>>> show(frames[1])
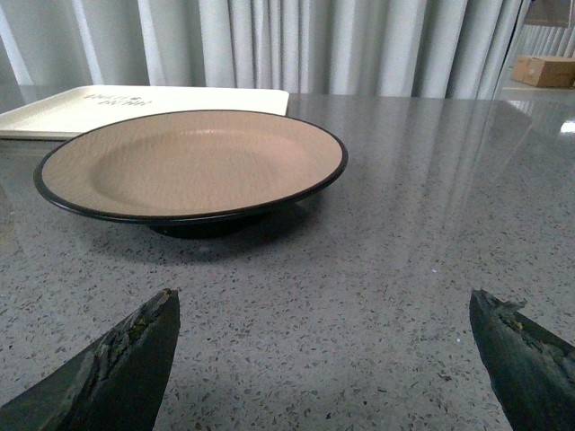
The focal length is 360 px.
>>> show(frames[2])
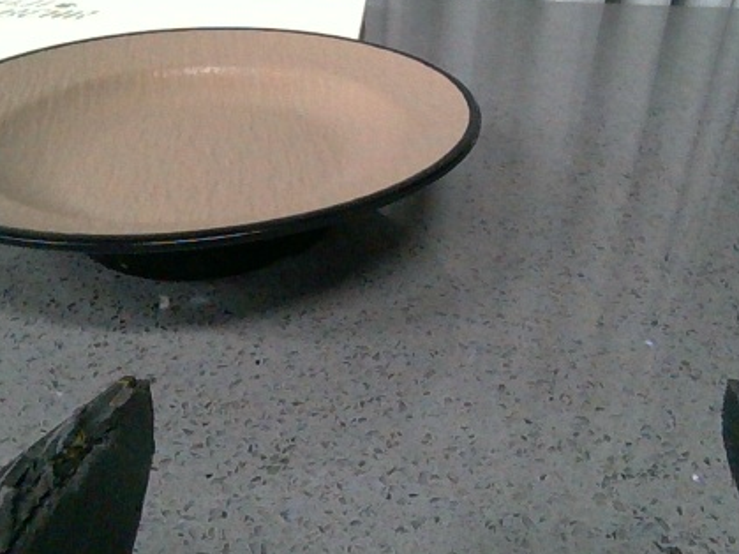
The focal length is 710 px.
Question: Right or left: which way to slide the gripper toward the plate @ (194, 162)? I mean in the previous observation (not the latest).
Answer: left

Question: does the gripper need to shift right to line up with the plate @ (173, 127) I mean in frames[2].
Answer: No.

